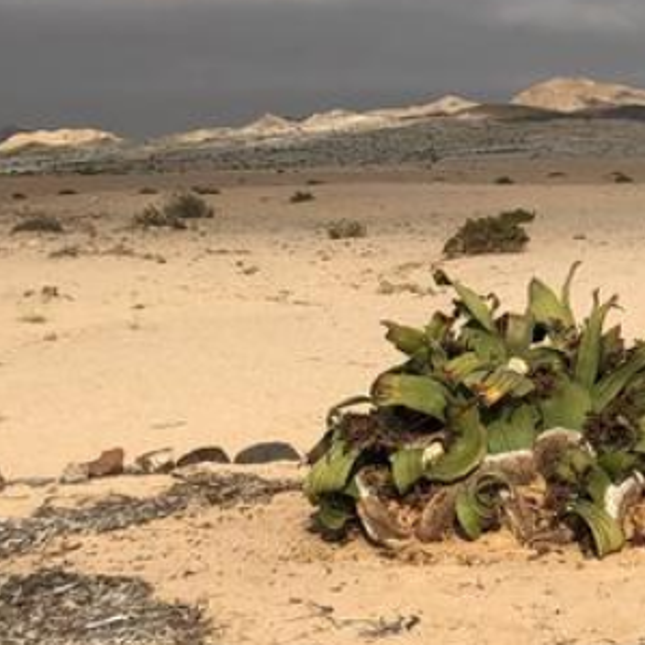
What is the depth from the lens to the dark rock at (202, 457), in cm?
853.1
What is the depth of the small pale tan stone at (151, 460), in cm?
839.1
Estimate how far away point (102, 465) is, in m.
8.258
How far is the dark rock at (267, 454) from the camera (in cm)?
864.1
